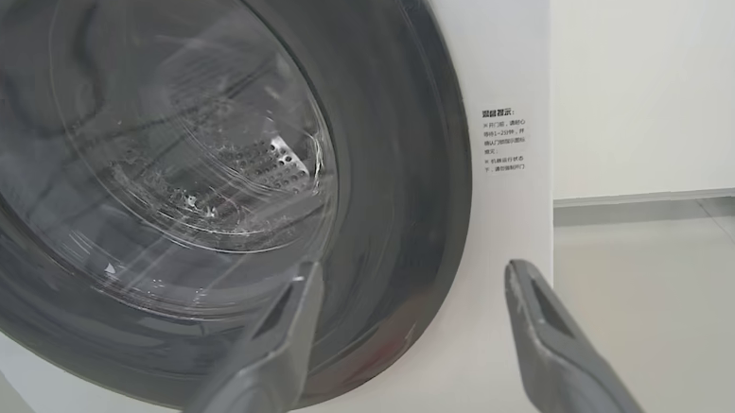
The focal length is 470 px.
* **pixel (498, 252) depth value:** 15.3 in
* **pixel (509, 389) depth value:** 18.2 in
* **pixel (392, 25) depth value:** 12.0 in
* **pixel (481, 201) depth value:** 14.6 in
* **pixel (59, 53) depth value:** 16.2 in
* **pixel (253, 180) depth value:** 17.3 in
